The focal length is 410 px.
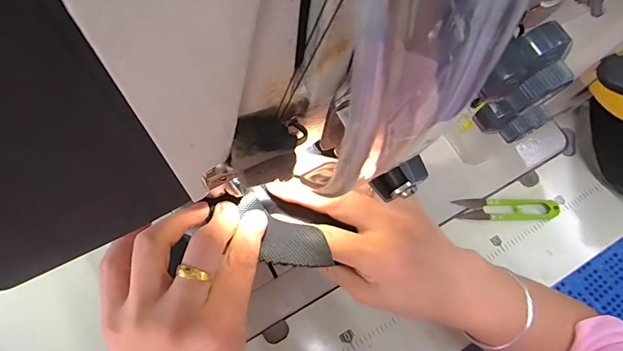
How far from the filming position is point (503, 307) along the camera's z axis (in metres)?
0.28

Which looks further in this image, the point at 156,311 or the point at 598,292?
the point at 598,292

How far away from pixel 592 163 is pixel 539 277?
0.17m

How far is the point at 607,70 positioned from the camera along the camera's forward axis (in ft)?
0.99

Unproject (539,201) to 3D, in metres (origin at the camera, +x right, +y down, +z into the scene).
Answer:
(0.265, 0.030, 0.473)

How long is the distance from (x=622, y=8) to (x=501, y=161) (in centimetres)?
25.1

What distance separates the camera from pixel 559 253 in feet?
1.47

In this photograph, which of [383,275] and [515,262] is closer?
[383,275]

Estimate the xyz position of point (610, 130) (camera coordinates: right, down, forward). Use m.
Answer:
(0.334, -0.050, 0.456)

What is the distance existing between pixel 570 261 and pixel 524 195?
85 millimetres

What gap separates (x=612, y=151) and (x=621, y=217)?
0.259 feet

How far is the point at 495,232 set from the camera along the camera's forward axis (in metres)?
0.46

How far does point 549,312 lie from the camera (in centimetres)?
31.8

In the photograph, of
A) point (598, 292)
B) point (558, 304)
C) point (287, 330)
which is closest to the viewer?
point (558, 304)

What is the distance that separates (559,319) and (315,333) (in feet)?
0.71

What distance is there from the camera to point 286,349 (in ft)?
1.32

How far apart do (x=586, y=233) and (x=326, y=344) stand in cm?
31.3

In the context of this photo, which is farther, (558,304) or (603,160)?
(603,160)

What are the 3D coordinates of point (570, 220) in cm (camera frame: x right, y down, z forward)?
(29.1, 5.0, 45.9)

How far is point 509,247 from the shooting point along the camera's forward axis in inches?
17.78

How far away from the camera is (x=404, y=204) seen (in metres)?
0.24

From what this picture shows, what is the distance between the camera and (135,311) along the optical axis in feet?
0.65

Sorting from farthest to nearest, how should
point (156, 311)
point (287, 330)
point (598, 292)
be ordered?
point (598, 292) > point (287, 330) > point (156, 311)
